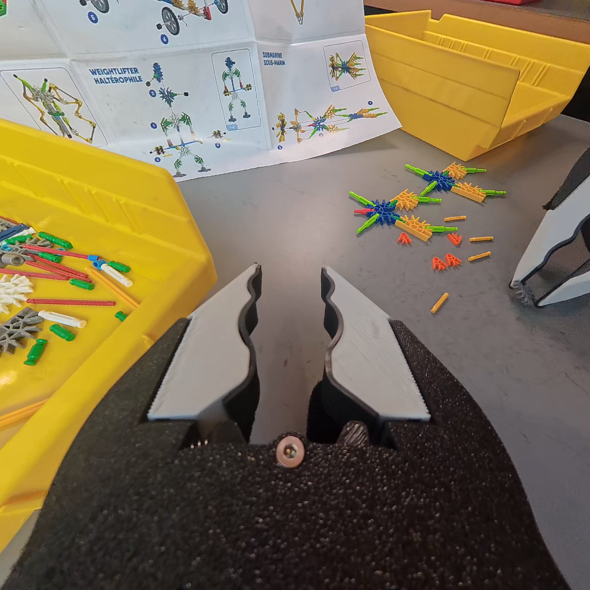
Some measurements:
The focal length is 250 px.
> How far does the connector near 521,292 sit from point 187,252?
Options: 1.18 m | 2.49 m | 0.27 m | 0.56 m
0.27 m
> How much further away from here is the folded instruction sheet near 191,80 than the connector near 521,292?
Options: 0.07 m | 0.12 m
0.07 m
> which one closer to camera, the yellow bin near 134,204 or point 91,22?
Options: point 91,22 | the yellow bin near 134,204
the yellow bin near 134,204
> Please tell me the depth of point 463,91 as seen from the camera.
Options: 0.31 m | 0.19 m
0.31 m
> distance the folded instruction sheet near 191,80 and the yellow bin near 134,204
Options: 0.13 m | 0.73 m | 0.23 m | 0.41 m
0.23 m
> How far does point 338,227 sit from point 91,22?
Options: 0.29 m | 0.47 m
0.29 m
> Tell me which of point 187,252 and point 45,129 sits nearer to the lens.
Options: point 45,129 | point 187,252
point 187,252
